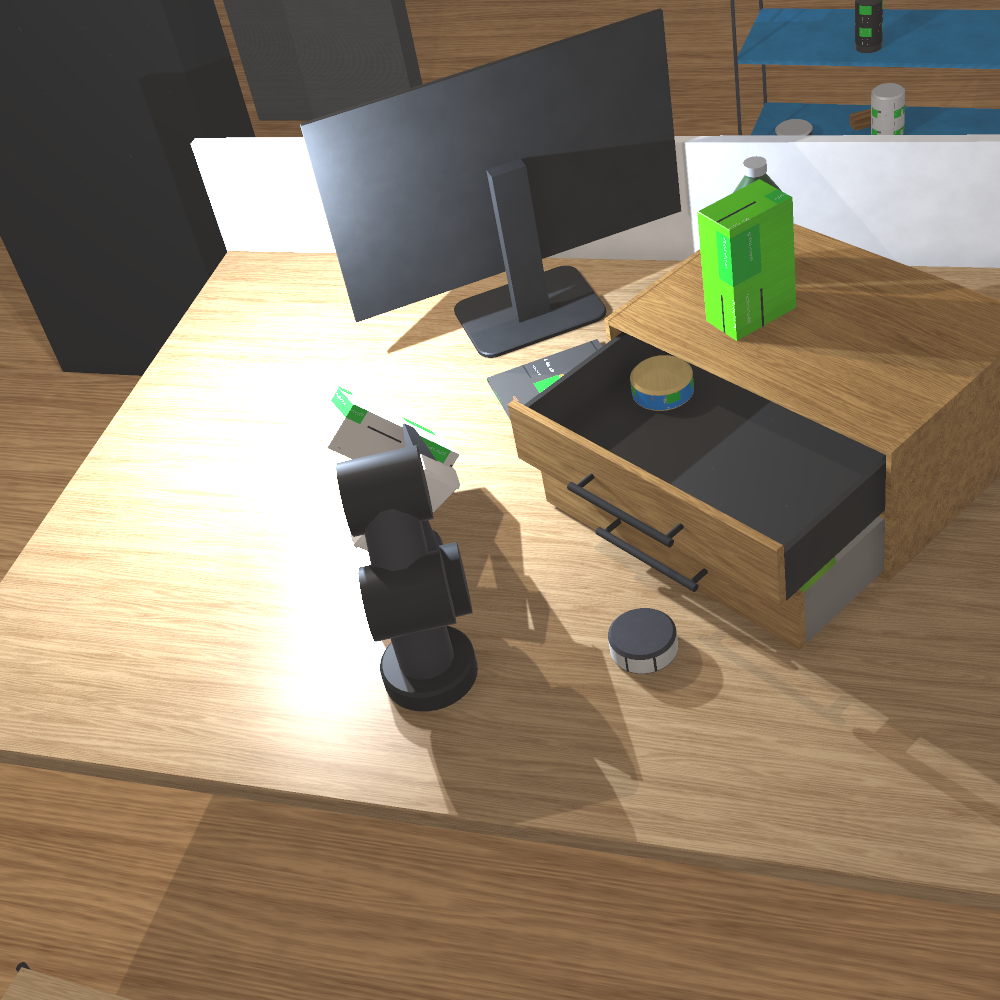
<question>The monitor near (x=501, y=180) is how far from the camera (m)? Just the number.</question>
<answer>2.2</answer>
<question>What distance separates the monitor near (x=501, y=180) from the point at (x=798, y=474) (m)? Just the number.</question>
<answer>0.7</answer>
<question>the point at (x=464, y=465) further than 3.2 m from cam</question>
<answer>no</answer>
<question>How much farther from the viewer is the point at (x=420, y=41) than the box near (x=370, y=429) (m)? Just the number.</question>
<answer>3.3</answer>
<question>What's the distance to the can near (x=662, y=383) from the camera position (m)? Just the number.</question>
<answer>2.0</answer>
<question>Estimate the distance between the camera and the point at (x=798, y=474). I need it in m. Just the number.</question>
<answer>1.9</answer>
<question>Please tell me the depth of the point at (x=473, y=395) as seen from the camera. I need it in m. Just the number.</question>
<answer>2.3</answer>
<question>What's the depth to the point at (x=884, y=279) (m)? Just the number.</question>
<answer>2.0</answer>
